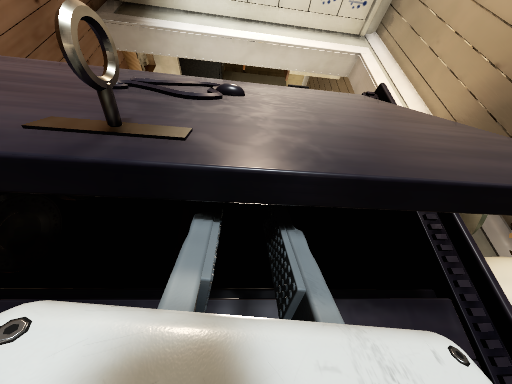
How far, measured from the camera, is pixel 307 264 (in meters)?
0.081

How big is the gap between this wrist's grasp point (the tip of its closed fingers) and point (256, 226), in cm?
57.5

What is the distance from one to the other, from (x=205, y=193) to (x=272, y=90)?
0.283m

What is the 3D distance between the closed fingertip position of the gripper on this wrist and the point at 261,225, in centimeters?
57.9

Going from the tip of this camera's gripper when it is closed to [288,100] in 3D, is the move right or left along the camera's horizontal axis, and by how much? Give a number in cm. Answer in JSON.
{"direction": "right", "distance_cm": 4.8}

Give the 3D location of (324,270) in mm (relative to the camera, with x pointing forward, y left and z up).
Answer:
(539, -193, -221)

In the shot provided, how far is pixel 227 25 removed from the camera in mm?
1556

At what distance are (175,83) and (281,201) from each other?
9.39 inches

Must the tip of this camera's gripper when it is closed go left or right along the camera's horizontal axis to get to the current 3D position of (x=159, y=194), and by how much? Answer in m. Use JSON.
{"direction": "left", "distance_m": 0.031}

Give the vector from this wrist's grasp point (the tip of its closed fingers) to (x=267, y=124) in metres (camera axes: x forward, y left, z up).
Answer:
(-0.014, -0.016, 0.052)

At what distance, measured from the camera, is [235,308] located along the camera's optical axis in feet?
0.632

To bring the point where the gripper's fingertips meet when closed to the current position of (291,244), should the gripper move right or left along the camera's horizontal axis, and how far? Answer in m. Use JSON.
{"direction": "right", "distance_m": 0.025}

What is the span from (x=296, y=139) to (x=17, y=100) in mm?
176

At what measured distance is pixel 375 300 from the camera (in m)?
0.211

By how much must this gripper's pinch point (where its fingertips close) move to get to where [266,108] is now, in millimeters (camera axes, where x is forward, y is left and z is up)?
(33, -18, 83)

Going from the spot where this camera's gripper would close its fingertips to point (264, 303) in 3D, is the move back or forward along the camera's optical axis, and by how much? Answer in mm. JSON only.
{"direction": "forward", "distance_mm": 52}

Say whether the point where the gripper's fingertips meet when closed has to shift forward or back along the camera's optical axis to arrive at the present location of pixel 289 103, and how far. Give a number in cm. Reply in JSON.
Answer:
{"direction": "forward", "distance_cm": 7.0}

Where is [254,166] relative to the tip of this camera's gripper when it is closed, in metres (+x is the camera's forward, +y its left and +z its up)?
(-0.069, -0.008, 0.016)

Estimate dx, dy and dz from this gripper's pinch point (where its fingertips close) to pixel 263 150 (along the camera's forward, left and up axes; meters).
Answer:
(-0.054, -0.012, 0.026)

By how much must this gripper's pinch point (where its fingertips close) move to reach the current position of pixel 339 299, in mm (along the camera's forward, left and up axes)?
(62, -99, -111)
